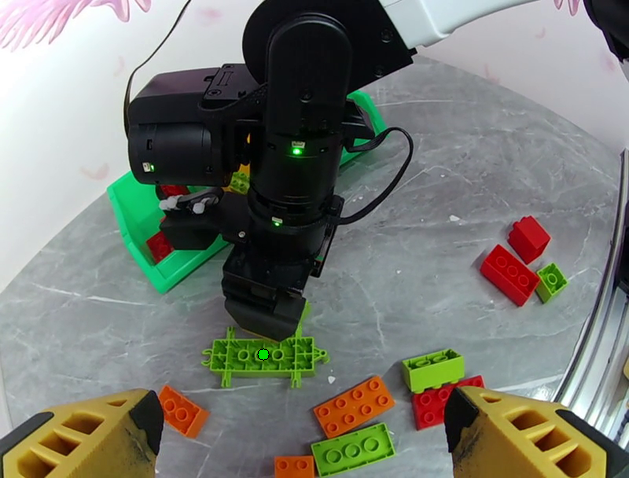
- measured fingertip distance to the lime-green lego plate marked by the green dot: 20.9cm
